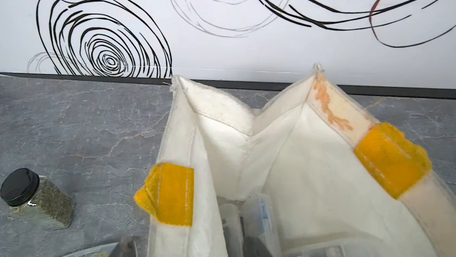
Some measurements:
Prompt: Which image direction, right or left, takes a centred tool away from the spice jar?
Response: right

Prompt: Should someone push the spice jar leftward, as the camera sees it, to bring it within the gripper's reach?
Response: no

